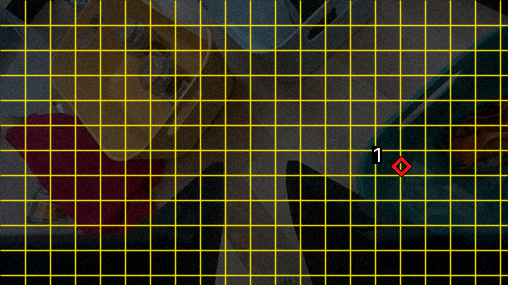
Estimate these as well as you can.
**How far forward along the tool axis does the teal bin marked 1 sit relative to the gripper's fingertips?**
Roughly 9.5 centimeters.

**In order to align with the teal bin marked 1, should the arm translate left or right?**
Right.

